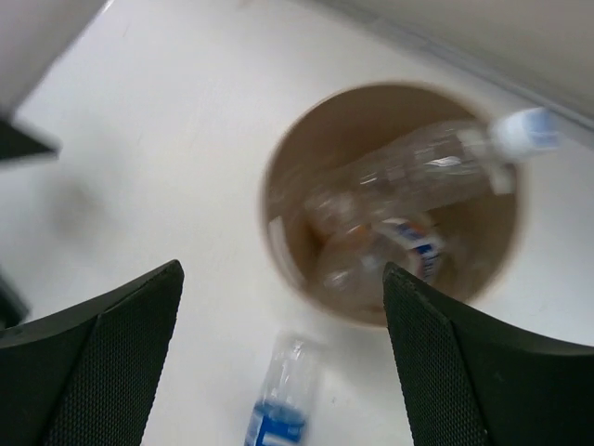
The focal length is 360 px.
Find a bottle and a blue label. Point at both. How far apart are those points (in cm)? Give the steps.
Bottle: at (283, 408), depth ≈ 44.9 cm
Blue label: at (277, 425), depth ≈ 43.0 cm
Offset across the image ≈ 1.3 cm
Depth offset = 44.9 − 43.0 = 1.9 cm
Straight-line distance = √(offset across the image² + depth offset²) = √(1.3² + 1.9²) = 2.3 cm
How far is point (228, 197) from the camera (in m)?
0.567
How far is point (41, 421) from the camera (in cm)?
7.0
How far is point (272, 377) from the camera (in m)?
0.492
